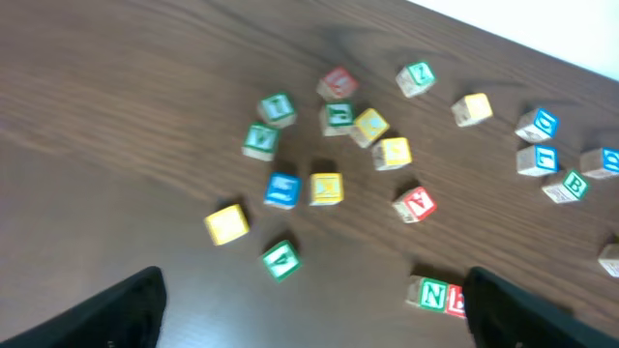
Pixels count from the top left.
the pale-yellow-topped wooden cube @ 370,127 left or right of hand ... right
fingertips to the pale-yellow-topped wooden cube @ 370,127 along approach axis (mm) ... 273
